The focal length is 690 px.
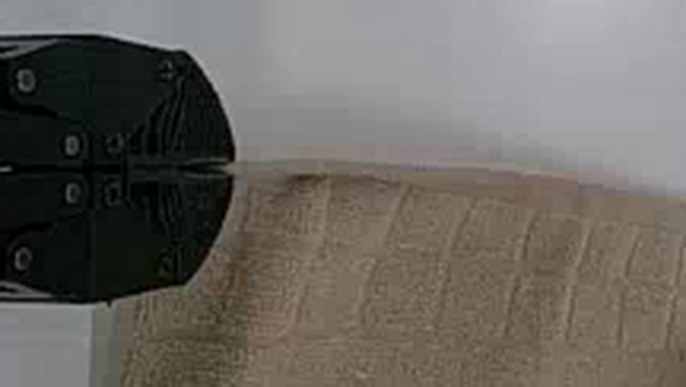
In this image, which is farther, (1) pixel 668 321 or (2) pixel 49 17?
(1) pixel 668 321

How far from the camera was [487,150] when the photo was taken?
0.277m

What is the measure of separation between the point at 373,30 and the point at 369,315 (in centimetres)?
10.7

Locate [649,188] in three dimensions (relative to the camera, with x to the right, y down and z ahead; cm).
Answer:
(14.3, -0.2, 30.3)

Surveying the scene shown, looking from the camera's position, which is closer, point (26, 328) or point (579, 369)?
point (26, 328)

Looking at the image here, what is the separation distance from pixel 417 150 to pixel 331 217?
45mm

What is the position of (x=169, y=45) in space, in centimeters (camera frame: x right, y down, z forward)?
(-5.6, -4.9, 23.9)

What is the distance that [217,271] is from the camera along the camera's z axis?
242mm

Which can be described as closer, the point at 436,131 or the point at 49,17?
the point at 49,17

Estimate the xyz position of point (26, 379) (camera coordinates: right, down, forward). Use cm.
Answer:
(-9.4, 5.6, 23.0)

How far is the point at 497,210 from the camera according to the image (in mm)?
271

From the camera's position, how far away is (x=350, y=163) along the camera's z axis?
25.7 centimetres

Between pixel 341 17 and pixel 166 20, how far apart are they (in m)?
0.060

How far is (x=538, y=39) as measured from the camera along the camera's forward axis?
0.283 meters

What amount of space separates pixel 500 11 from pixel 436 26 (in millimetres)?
30

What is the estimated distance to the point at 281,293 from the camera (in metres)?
0.244

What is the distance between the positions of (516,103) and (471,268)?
0.235ft

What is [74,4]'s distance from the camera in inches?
9.08

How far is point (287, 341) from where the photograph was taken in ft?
0.805

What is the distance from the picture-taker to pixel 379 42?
0.859 feet
